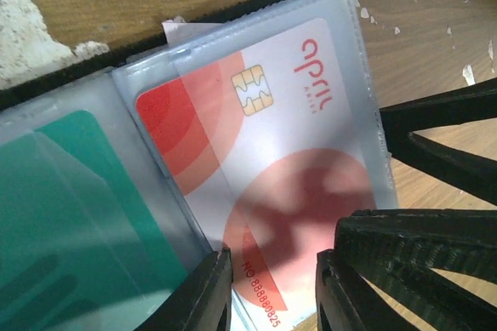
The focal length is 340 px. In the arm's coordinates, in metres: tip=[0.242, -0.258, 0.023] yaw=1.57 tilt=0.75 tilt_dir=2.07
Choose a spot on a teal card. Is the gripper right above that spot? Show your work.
Teal card: pixel (77, 200)
Spot straight below the gripper: (262, 265)
Offset right in the picture ≈ -0.046 m
Offset up in the picture ≈ 0.028 m
Picture right, in the arm's axes = (cos(yaw), sin(yaw)) = (cos(1.57), sin(1.57)) = (0.001, 1.000)
Picture up, in the arm's axes = (-sin(yaw), cos(yaw)) = (-1.000, 0.001)
Move = offset right × picture right + offset up × picture up = -0.046 × (0.001, 1.000) + 0.028 × (-1.000, 0.001) = (-0.028, -0.046) m
Goal = tip + move = (0.242, -0.258) + (-0.028, -0.046) = (0.214, -0.304) m
Distance to move = √((-0.028)² + (-0.046)²) = 0.054 m
Lined up (within 0.02 m)? 0.054 ≥ 0.02, so no
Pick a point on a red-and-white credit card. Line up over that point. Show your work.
Red-and-white credit card: pixel (265, 149)
Spot straight below the gripper: (262, 265)
Offset right in the picture ≈ -0.001 m
Offset up in the picture ≈ 0.035 m
Picture right, in the arm's axes = (cos(yaw), sin(yaw)) = (cos(1.57), sin(1.57)) = (0.001, 1.000)
Picture up, in the arm's axes = (-sin(yaw), cos(yaw)) = (-1.000, 0.001)
Move = offset right × picture right + offset up × picture up = -0.001 × (0.001, 1.000) + 0.035 × (-1.000, 0.001) = (-0.035, -0.001) m
Goal = tip + move = (0.242, -0.258) + (-0.035, -0.001) = (0.207, -0.259) m
Distance to move = √((-0.035)² + (-0.001)²) = 0.035 m
Already lined up (within 0.02 m)? 0.035 ≥ 0.02, so no
